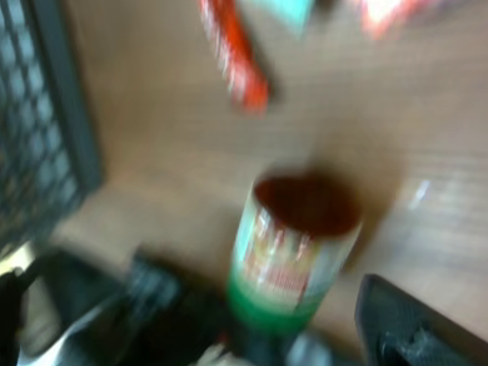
How distant is the green-lidded jar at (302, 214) from the gripper fingertips (cm)? Just the number. Answer: 14.9
